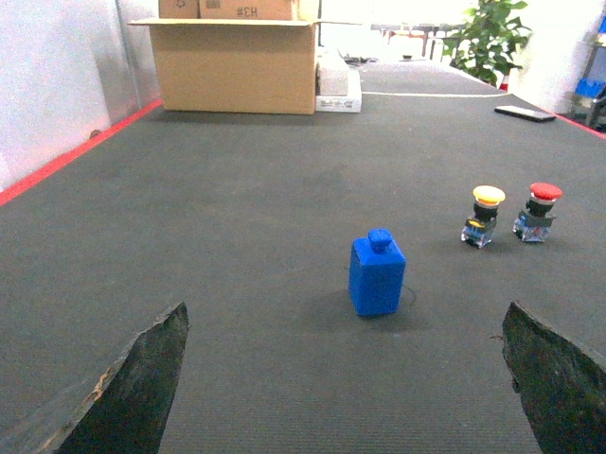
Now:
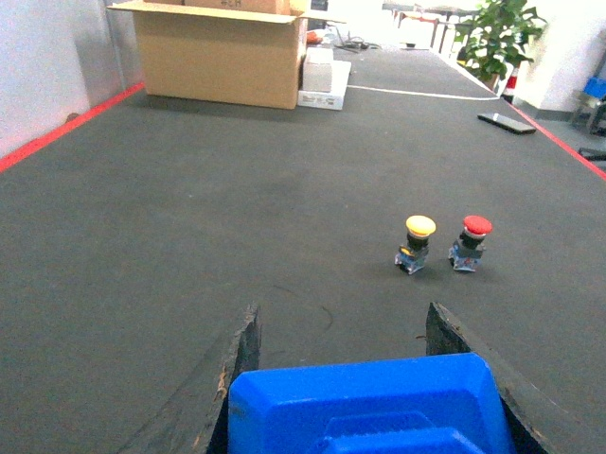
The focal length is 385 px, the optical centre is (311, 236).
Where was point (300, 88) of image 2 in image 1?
[317, 93]
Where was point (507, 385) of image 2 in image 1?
on the gripper
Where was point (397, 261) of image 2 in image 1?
[463, 236]
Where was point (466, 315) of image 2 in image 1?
[551, 282]
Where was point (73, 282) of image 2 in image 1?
[133, 277]
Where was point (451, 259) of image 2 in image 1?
[517, 232]
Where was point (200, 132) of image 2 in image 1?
[226, 139]
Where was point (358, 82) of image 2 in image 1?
[368, 89]
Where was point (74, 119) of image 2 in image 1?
[97, 135]
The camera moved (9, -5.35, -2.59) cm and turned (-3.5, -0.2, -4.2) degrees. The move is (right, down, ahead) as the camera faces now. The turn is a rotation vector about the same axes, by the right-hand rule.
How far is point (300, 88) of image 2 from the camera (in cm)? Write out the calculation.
Match in image 1: (317, 93)
Lens distortion: small
With the camera's turn undone = (317, 93) rotated by (3.5, 0.2, 4.2) degrees = (330, 66)
Parallax in x = 330 - 300 = 30 px
Pixels from centre = 330 - 311 = 19 px
Depth = (focal length * move right - pixels from centre * move ahead) / parallax = (385 * 9 - 19 * (-2.59)) / 30 = (3465 - (-49.21)) / 30 = 3514.21 / 30 = 117.1 cm
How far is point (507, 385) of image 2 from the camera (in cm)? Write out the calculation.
Match in image 1: it moves with the camera, so can't triangulate
Depth by eye ~ 6.8 cm
